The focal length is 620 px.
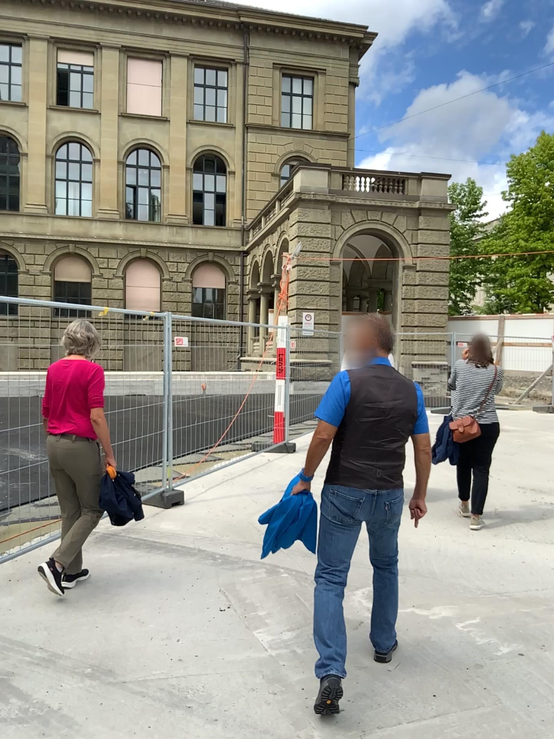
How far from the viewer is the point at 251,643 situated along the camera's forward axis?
330cm

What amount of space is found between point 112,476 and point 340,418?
1894 mm

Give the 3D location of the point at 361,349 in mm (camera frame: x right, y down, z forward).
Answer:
(392, -86, 2932)

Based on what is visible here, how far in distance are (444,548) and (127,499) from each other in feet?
7.99

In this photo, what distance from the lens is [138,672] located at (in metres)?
3.03

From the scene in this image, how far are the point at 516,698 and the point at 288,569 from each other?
6.19 ft

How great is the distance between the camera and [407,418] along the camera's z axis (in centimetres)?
283

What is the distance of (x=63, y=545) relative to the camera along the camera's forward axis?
13.1 feet

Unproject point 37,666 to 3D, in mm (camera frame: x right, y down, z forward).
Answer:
(-1209, 1504, 3098)

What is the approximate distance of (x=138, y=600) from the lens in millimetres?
3865

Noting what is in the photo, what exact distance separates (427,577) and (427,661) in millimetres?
1126

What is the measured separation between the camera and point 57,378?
3.99 m

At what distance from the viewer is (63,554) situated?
397 centimetres

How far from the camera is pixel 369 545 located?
2979 millimetres

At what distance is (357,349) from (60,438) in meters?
2.17

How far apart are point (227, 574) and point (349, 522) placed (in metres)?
1.75

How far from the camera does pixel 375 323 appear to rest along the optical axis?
296 cm

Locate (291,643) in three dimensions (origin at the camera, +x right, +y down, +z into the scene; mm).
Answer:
(71, 1476, 3295)
